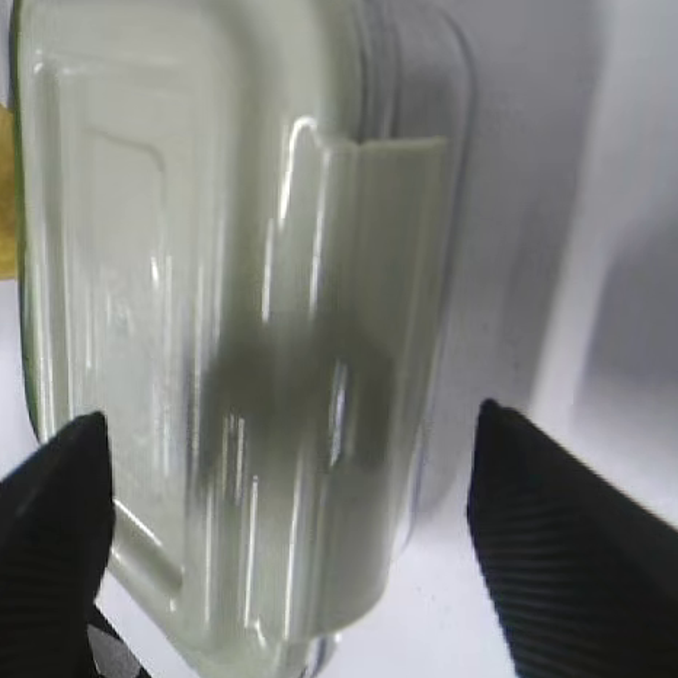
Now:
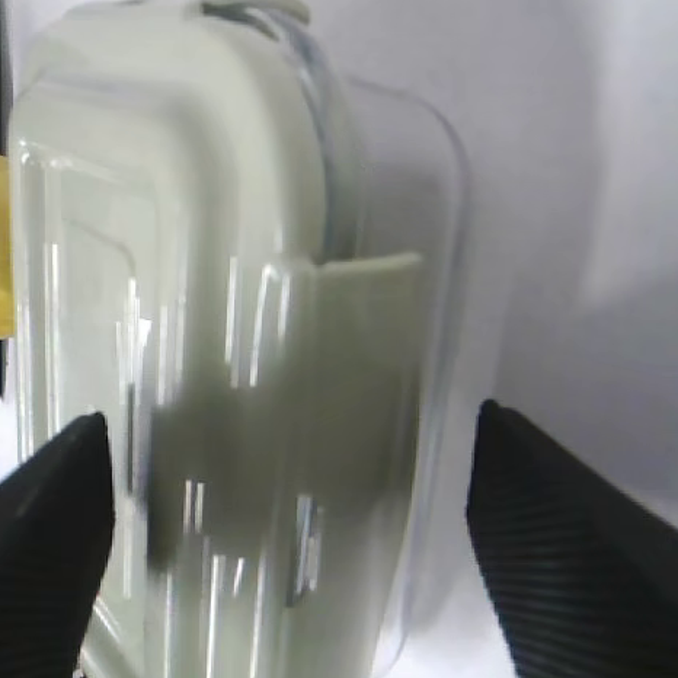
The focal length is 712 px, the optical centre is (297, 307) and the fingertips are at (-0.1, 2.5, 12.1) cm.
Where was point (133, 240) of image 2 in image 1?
[162, 141]
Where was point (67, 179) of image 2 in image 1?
[86, 85]
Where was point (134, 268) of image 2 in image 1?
[164, 171]
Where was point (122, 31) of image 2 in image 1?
out of view
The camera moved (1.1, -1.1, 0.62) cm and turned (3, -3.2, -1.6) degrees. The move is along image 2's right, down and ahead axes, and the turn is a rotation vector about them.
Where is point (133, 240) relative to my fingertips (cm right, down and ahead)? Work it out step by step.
Same point in image 1: (162, 141)
Lens distortion: small
Corrected for the turn = (162, 141) rotated by (-3, 3.2, 1.6) degrees = (208, 178)
Shift in x = 208 - 133 = 75 px
Pixels from centre = 208 - 297 = -89 px
Depth = (focal length * move right - pixels from centre * move ahead) / shift = (712 * 1.1 - (-89) * 0.62) / 75 = (783.2 - (-55.18)) / 75 = 838.38 / 75 = 11.2 cm
Right of the camera = (x - centre x) * depth / focal length = (133 - 297) * 11.2 / 712 = -2.6 cm
Down from the camera = (y - centre y) * depth / focal length = (240 - 307) * 11.2 / 712 = -1.1 cm
From the fingertips = (right, down, depth) - fingertips = (-2.6, -1.1, 11.2) - (-0.1, 2.5, 12.1) = (-2.5, -3.6, -0.9) cm
Between the fingers? no
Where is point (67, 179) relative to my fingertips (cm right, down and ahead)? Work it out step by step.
Same point in image 1: (86, 85)
Lens distortion: small
Corrected for the turn = (86, 85) rotated by (-3, 3.2, 1.6) degrees = (137, 123)
Shift in x = 137 - 67 = 70 px
Pixels from centre = 137 - 297 = -160 px
Depth = (focal length * move right - pixels from centre * move ahead) / shift = (712 * 1.1 - (-160) * 0.62) / 70 = (783.2 - (-99.2)) / 70 = 882.4 / 70 = 12.6 cm
Right of the camera = (x - centre x) * depth / focal length = (67 - 297) * 12.6 / 712 = -4.1 cm
Down from the camera = (y - centre y) * depth / focal length = (179 - 307) * 12.6 / 712 = -2.3 cm
From the fingertips = (right, down, depth) - fingertips = (-4.1, -2.3, 12.6) - (-0.1, 2.5, 12.1) = (-4.0, -4.8, 0.5) cm
Between the fingers? no
